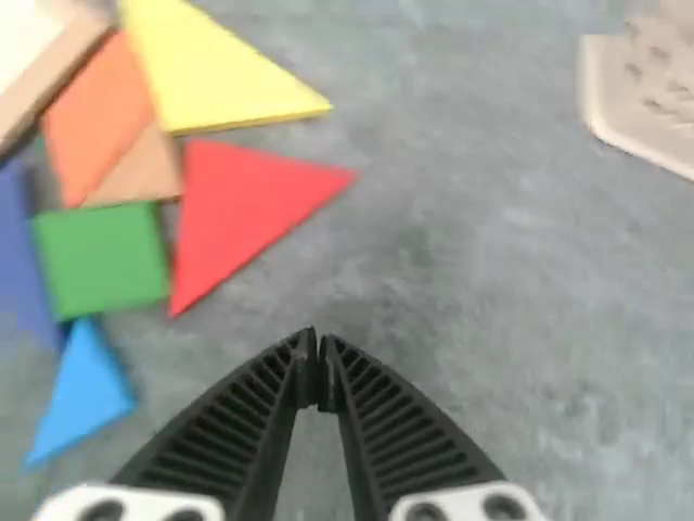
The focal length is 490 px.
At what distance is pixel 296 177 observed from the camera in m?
0.199

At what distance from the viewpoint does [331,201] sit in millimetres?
210

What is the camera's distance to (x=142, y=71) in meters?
0.183

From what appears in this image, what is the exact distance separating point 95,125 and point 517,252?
18.9cm

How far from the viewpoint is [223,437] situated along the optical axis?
9.2 cm

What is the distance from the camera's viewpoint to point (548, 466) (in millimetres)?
226

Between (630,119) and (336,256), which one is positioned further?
(630,119)

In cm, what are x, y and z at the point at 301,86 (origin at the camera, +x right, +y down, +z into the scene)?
(-2.4, -7.6, 21.5)

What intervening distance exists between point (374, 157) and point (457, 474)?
0.537 ft

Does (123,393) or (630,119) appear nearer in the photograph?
(123,393)

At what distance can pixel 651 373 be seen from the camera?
26.1cm

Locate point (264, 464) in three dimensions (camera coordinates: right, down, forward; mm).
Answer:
(-17, 37, 89)

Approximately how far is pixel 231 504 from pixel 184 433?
0.018 meters

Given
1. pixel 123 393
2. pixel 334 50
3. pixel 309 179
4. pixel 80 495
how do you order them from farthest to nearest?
pixel 334 50
pixel 309 179
pixel 123 393
pixel 80 495

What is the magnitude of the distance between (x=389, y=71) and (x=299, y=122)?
5.5 centimetres

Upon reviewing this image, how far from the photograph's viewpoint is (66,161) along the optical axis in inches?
6.59

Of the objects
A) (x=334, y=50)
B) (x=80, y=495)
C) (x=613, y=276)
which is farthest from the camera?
(x=613, y=276)

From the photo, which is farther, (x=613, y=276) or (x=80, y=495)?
(x=613, y=276)

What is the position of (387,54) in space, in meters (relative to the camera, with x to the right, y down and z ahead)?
(0.015, -0.099, 0.235)

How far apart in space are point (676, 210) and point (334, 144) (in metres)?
0.214

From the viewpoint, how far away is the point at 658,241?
281mm

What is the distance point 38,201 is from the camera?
0.169 m

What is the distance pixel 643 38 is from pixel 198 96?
0.893 ft
